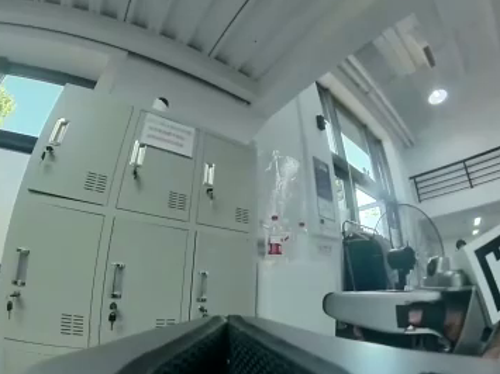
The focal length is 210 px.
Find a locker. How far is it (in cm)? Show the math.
Position in the image: (147, 255)
Edge pixels: (104, 280), (182, 286)
Span in pixels = √((182 − 104)² + (286 − 280)²) = 78 px
Actual span ≈ 25.3 cm
Distance from the camera = focal length × actual span ÷ span in pixels = 210 × 25.3 ÷ 78 = 68.1 cm
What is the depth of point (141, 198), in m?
0.706
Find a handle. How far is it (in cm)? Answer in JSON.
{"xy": [119, 267], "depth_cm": 61.8}
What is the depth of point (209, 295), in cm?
75.4
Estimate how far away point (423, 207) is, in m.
4.656
